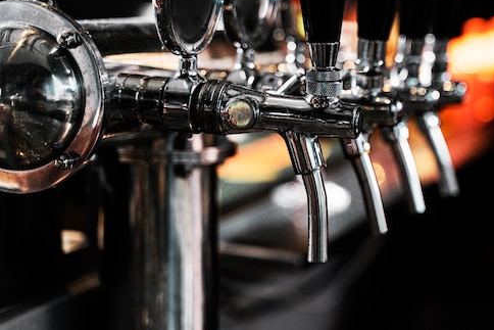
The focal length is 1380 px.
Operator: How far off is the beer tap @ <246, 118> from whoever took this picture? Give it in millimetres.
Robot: 914 millimetres
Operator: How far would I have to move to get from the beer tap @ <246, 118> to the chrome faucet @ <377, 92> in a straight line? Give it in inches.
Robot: 6.0 inches
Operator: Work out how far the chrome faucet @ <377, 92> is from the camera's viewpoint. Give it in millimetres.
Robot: 1034 millimetres
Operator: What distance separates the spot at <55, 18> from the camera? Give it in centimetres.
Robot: 91.6 centimetres
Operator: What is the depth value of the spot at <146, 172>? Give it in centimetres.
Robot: 104.9 centimetres
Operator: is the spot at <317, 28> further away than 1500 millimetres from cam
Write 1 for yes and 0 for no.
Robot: 0
